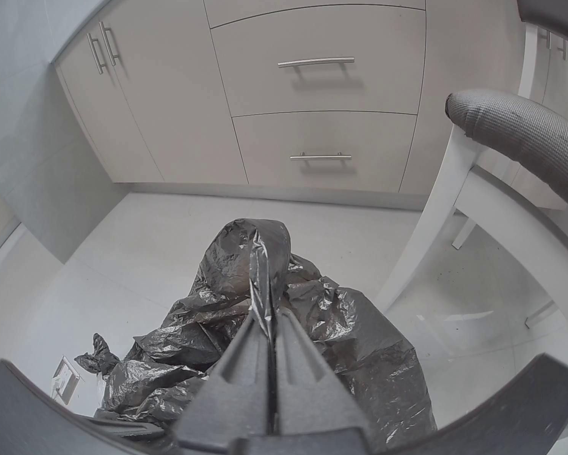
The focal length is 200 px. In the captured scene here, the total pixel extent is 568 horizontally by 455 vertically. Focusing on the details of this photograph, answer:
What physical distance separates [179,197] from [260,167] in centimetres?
47.4

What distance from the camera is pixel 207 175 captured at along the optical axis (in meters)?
0.618

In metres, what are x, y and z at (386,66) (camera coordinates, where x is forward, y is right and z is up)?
(0.294, 0.214, 0.314)

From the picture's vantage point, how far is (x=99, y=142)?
0.587m

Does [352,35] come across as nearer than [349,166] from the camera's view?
Yes

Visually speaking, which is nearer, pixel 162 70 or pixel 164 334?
pixel 164 334

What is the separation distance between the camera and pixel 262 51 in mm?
316

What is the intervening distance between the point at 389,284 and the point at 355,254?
0.250 m

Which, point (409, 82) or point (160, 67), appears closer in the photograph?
point (409, 82)

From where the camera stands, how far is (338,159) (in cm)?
47.7

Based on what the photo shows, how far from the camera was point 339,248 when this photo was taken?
55.2cm

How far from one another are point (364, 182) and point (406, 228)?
0.693ft

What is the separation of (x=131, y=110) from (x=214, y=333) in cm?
70.6

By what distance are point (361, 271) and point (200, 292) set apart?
432 millimetres

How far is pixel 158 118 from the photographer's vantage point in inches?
18.77

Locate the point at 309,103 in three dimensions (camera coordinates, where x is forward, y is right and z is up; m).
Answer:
(0.390, 0.061, 0.277)

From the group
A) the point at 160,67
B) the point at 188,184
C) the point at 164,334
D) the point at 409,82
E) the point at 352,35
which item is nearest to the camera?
the point at 164,334

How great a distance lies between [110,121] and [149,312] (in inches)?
27.22

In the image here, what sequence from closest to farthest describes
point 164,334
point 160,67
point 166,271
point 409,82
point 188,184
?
point 164,334, point 409,82, point 160,67, point 166,271, point 188,184

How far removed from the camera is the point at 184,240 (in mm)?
624

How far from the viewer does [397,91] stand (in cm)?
32.6

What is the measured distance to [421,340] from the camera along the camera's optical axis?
1.185ft

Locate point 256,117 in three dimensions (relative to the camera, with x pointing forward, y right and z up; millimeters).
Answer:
(438, -66, 272)
